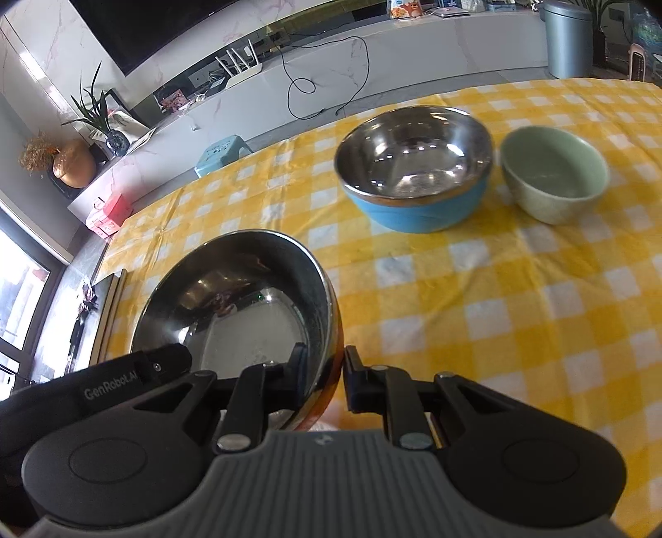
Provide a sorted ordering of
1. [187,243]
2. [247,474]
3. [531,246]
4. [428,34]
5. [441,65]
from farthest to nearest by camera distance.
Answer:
[441,65] → [428,34] → [187,243] → [531,246] → [247,474]

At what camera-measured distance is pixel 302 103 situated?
1262mm

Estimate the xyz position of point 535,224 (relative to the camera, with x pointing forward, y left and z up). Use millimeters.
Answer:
(213, -174, 45)

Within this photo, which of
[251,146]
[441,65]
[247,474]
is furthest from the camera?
[251,146]

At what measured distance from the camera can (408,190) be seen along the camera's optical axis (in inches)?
9.17

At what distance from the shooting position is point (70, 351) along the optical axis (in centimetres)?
33.4

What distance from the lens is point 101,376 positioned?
85mm

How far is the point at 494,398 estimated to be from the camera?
7.1 centimetres

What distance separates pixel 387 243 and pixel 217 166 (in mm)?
1061

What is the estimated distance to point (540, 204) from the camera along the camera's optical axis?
0.18 meters

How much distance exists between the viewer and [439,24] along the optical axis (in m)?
0.92

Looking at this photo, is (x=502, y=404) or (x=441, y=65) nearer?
(x=502, y=404)

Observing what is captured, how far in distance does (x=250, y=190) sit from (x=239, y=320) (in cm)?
25.7

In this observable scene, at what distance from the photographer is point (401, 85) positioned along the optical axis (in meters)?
1.19

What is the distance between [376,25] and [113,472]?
160.5 cm

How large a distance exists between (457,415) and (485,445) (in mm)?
14

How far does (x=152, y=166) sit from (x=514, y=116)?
5.780ft

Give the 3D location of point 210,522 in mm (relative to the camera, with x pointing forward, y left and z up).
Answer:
(34, 17, -37)

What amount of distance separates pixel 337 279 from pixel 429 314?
3.29 inches

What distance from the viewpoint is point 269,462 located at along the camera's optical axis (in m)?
0.05

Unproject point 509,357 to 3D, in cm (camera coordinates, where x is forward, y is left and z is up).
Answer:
(17.3, -12.0, -5.1)

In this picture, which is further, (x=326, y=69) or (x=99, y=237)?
(x=99, y=237)

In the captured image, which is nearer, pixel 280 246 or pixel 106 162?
pixel 280 246
